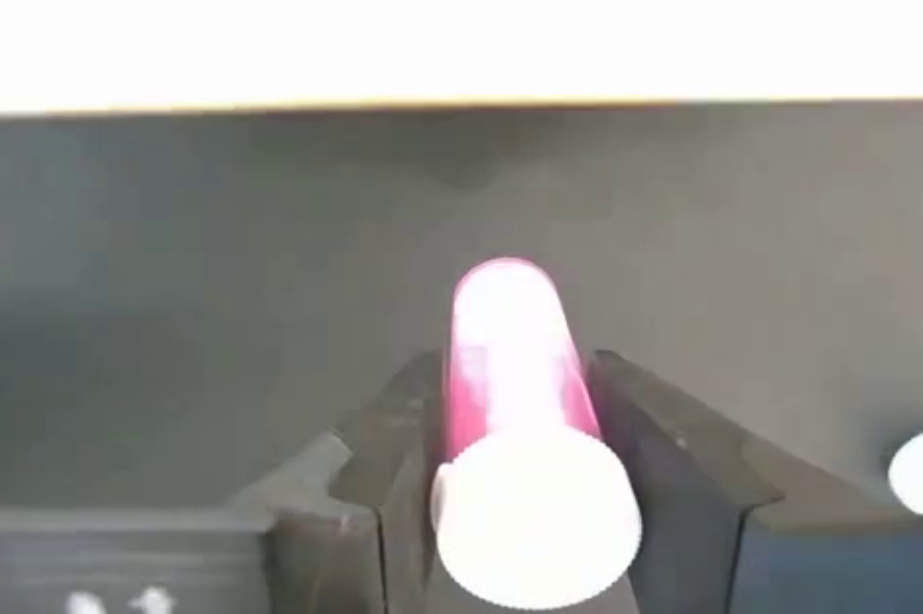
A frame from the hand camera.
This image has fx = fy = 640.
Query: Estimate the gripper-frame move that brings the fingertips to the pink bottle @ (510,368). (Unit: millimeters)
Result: 2 to the left, 7 up, 10 back
